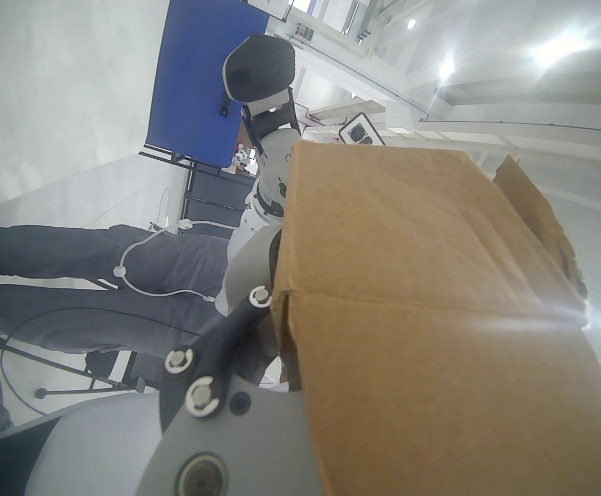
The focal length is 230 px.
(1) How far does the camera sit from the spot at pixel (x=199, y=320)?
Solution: 71.8cm
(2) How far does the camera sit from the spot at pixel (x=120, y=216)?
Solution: 194.9cm
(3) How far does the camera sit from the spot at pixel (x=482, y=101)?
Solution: 393.6cm
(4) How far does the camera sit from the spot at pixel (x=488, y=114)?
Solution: 391.3cm
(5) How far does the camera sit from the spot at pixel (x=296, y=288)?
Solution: 6.8cm
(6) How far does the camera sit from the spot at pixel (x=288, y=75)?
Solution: 17.7cm
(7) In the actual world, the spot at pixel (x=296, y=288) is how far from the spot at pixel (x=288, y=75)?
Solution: 18.6cm
